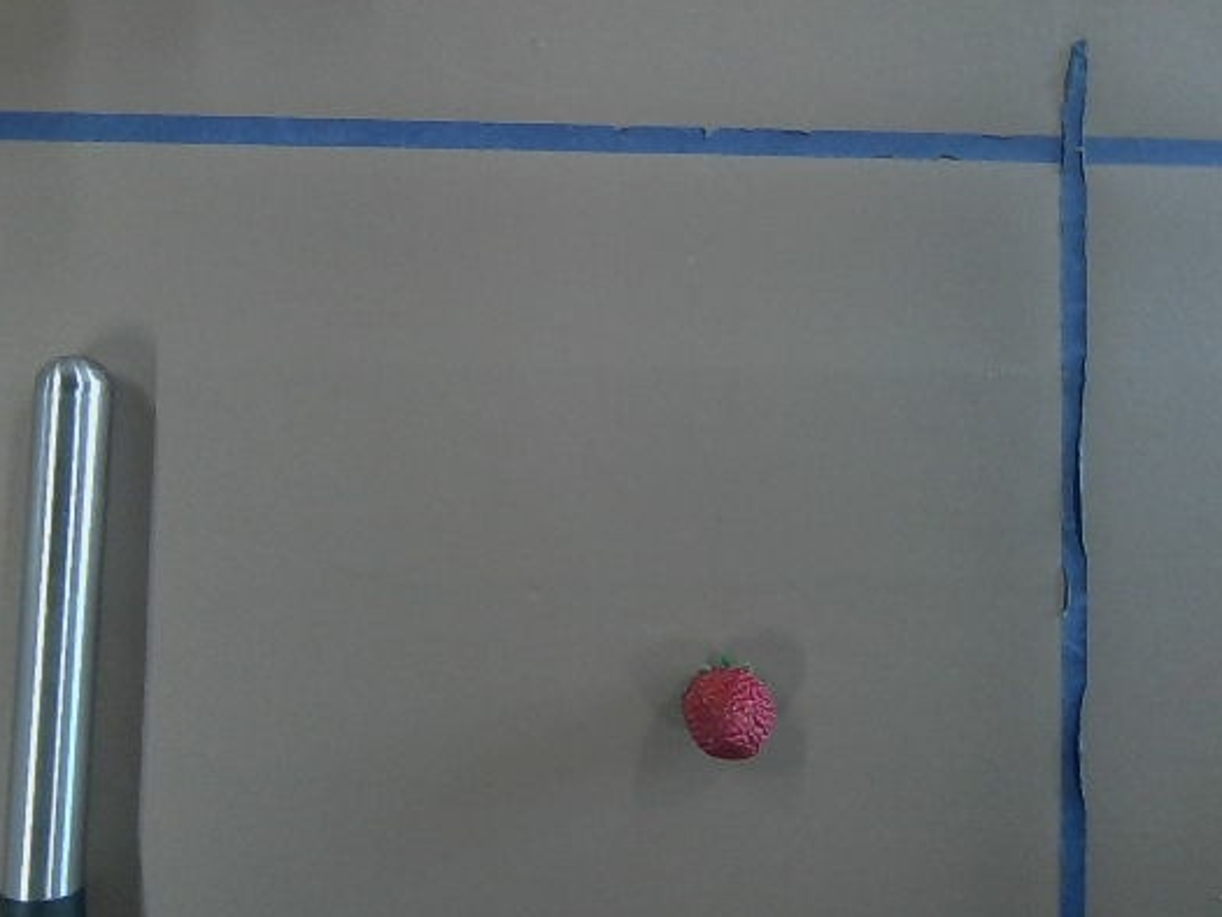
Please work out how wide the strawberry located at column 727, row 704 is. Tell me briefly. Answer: That'd be about 3.0 centimeters.
